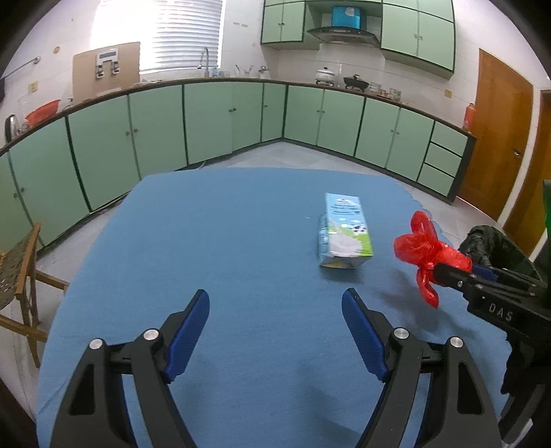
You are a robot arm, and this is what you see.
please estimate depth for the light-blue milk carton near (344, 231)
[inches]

about 9 inches

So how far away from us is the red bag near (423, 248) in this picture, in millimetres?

about 167 millimetres

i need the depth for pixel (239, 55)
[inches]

about 69 inches

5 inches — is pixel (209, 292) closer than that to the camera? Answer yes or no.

no

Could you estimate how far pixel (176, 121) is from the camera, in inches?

about 49 inches

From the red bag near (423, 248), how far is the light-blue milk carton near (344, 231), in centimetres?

about 9 centimetres

